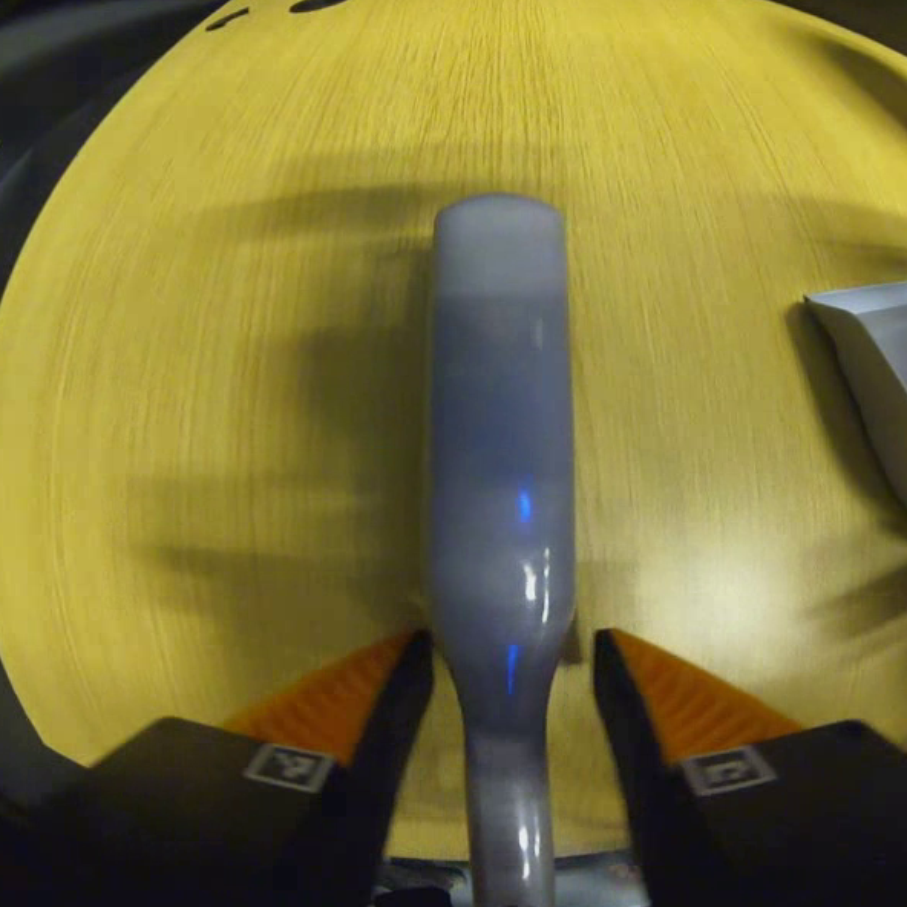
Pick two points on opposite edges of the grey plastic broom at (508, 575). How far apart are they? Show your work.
Physical size ≈ 3.5 cm
Edges: (428, 575), (573, 575)
Apparent size = 573 - 428 = 145 px
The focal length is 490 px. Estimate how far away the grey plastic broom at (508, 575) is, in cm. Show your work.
Distance from the camera = focal length × physical size / apparent size = 490 × 3.5 / 145 = 11.8 cm
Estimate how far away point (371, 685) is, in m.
0.103
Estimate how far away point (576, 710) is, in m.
0.143
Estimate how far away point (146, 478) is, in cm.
14.9
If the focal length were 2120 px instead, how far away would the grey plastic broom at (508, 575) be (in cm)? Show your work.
Distance from the camera = focal length × physical size / apparent size = 2120 × 3.5 / 145 = 51.2 cm
